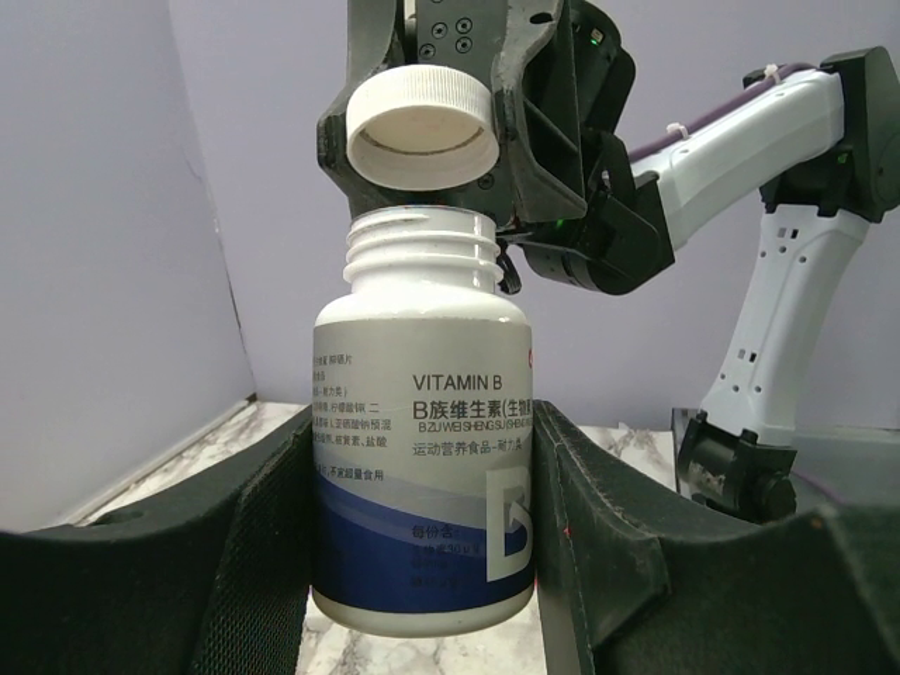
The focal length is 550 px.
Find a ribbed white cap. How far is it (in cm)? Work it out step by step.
Pixel: (419, 127)
Opposite edges: (348, 130), (491, 125)
Size in the image = sqrt((491 - 348)**2 + (130 - 125)**2) = 143 px
True size ~ 3.3 cm
Depth = focal length * true size / size in the image = 550 * 3.3 / 143 = 12.7 cm
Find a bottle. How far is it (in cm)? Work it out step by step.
Pixel: (423, 355)
Opposite edges: (423, 207), (423, 636)
Size in the image = 636 - 207 = 429 px
True size ~ 8.3 cm
Depth = focal length * true size / size in the image = 550 * 8.3 / 429 = 10.6 cm
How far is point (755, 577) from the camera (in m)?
0.042
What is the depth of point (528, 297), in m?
0.814
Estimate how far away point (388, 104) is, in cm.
12.2
